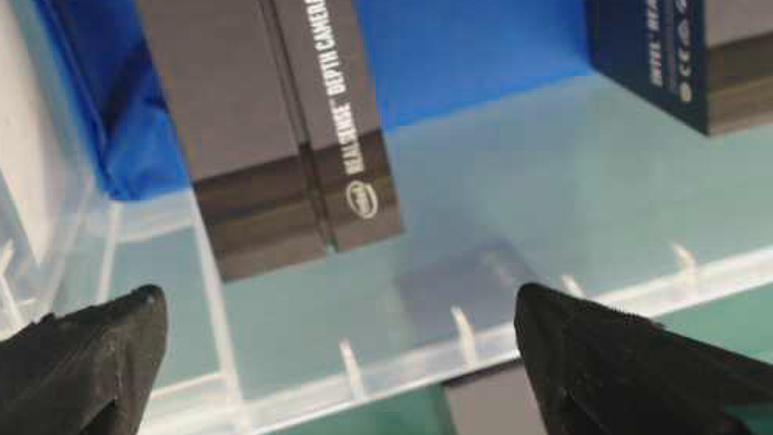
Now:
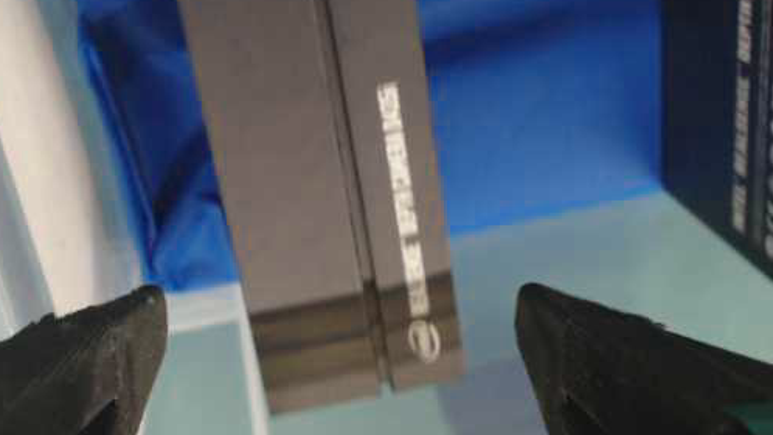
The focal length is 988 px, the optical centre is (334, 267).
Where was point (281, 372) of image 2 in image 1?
[230, 237]
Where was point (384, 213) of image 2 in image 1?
[311, 75]
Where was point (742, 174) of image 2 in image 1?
[655, 30]
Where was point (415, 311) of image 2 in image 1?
[350, 171]
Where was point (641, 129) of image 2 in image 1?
[565, 11]
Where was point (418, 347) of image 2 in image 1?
[356, 206]
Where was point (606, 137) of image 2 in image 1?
[531, 21]
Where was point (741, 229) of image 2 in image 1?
[659, 83]
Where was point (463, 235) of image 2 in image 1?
[404, 128]
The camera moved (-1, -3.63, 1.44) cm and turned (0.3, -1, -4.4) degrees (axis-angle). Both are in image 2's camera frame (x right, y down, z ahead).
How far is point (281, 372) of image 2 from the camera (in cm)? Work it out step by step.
In image 1: (230, 237)
Lens distortion: small
With the camera's turn undone = (230, 237) rotated by (-0.3, 1, 4.4) degrees = (250, 235)
Shift in y = 235 - 372 = -137 px
Pixels from centre = 235 - 267 = -32 px
Depth = (focal length · move down - pixels from centre · move ahead) / shift = (988 · (-3.63) - (-32) · 1.44) / (-137) = (-3586.44 - (-46.08)) / (-137) = -3540.36 / (-137) = 25.8 cm
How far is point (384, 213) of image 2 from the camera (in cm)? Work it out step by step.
In image 1: (311, 75)
Lens distortion: small
With the camera's turn undone = (311, 75) rotated by (-0.3, 1, 4.4) degrees = (343, 80)
Shift in y = 80 - 213 = -133 px
Pixels from centre = 80 - 267 = -187 px
Depth = (focal length · move down - pixels from centre · move ahead) / shift = (988 · (-3.63) - (-187) · 1.44) / (-133) = (-3586.44 - (-269.28)) / (-133) = -3317.16 / (-133) = 24.9 cm
